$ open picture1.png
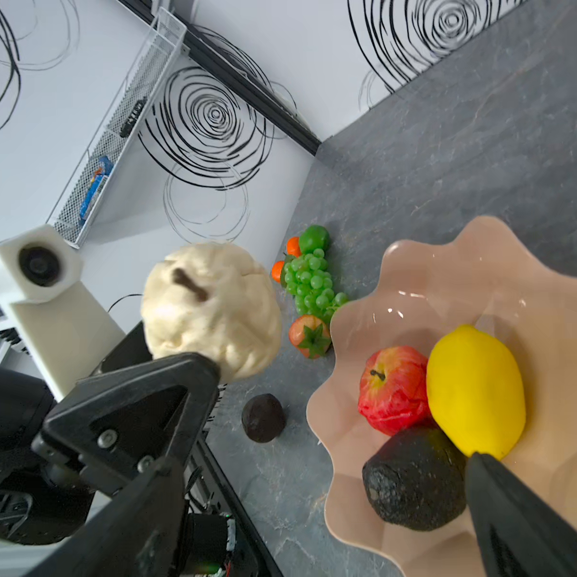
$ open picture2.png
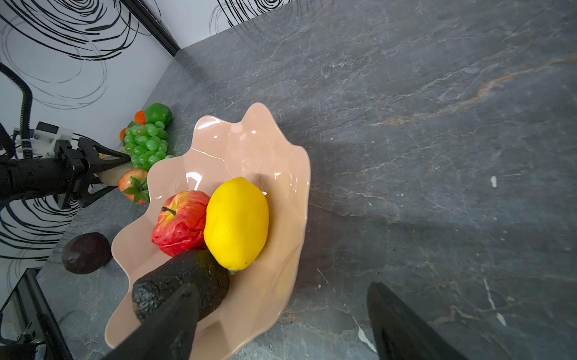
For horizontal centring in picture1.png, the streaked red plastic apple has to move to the left.
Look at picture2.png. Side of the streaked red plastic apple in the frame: left.
